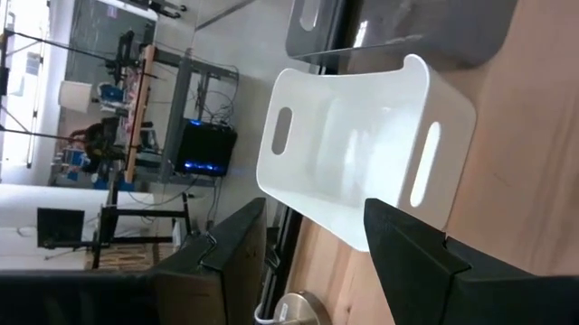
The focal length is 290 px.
Depth ordering question: the point at column 157, row 89 in front of the point at column 155, row 248 relative to the camera? (Y/N) -> Y
What's the depth of the point at column 103, row 256 in this frame? Answer in metres. A rough figure will do. -> 3.4 m
how far past the point at column 176, row 100 is the point at column 43, row 102, depth-wise
Answer in metres. A rough figure will do. -> 0.5 m
How much distance separates the camera from the point at column 42, row 199? Answer in metres. A rough figure will do. -> 3.4 m
